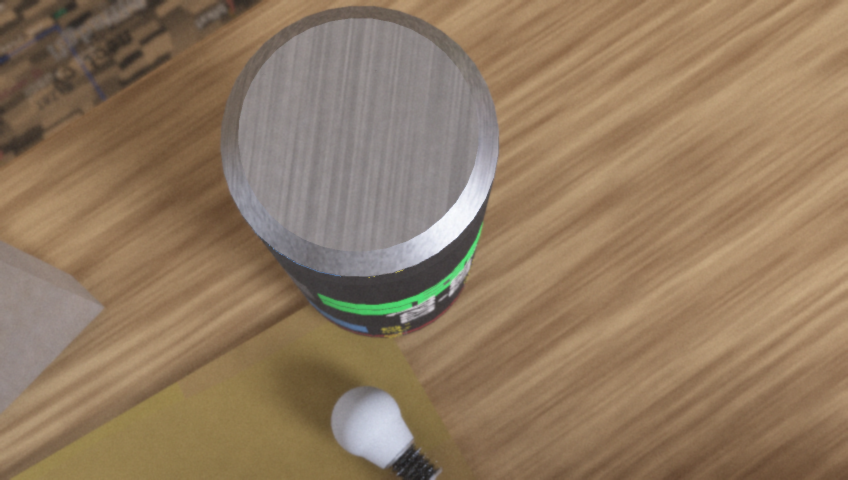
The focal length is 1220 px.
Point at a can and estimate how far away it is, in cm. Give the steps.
Pixel: (364, 164)
Edge pixels: (267, 246), (482, 78)
Size in the image = sqrt((482 - 267)**2 + (246 - 78)**2) = 273 px
True size ~ 5.2 cm
Depth = focal length * true size / size in the image = 1220 * 5.2 / 273 = 23.2 cm
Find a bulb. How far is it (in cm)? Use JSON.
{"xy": [379, 433], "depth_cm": 33.2}
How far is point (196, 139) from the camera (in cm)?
36.8
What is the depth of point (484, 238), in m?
0.36
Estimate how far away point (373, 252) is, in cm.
22.4
